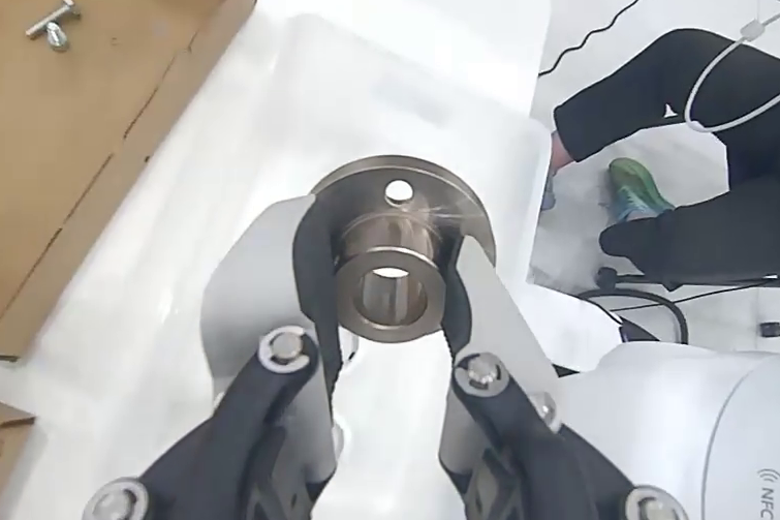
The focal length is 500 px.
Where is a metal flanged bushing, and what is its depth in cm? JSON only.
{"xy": [399, 216], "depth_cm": 11.8}
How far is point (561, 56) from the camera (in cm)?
153.2
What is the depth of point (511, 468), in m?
0.078
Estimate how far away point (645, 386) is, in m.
0.357
